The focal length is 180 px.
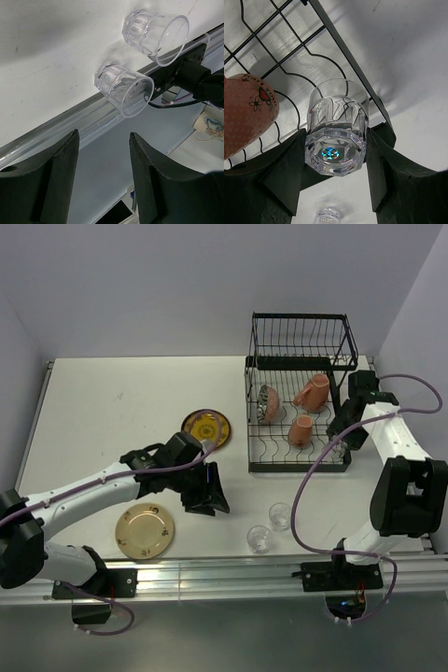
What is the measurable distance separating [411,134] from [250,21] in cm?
23.6

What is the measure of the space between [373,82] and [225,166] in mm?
255

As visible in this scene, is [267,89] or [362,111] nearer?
[362,111]

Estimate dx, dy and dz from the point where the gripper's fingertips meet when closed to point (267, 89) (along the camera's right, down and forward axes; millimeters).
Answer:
(-74, -43, 51)

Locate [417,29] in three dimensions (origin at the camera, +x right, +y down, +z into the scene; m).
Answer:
(0.085, -0.086, 0.186)

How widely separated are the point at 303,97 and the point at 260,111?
0.199ft

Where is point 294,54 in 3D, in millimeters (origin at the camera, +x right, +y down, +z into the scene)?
(-46, -64, 206)

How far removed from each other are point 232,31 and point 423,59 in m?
0.212

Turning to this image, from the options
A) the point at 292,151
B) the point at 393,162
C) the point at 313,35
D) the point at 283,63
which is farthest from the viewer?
the point at 283,63

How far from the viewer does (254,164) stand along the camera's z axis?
0.255 ft

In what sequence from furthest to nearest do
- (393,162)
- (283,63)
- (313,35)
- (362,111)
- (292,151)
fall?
(283,63) > (313,35) > (362,111) > (292,151) > (393,162)

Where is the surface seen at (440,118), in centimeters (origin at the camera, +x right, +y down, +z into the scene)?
(13.4, 0.9, 22.9)

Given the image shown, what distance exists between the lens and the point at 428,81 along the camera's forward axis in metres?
0.209

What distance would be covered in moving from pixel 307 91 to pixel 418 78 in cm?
13.3

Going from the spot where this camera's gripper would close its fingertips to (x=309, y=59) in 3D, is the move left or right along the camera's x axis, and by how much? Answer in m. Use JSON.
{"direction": "left", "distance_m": 0.029}

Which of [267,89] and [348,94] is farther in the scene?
[267,89]

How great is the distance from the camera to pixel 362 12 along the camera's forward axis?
0.184m

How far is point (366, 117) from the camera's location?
0.505ft

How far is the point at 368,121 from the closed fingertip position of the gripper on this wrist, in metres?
0.031

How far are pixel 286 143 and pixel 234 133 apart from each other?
0.066 metres

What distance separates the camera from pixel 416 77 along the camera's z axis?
208 mm

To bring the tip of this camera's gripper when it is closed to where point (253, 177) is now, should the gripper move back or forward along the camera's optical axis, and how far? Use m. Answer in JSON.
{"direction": "back", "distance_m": 0.116}

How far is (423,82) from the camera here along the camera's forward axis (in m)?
0.210

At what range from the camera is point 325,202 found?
83 mm

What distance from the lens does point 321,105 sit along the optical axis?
152 millimetres

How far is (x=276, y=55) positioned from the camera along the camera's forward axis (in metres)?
0.209

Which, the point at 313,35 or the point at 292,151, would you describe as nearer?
the point at 292,151
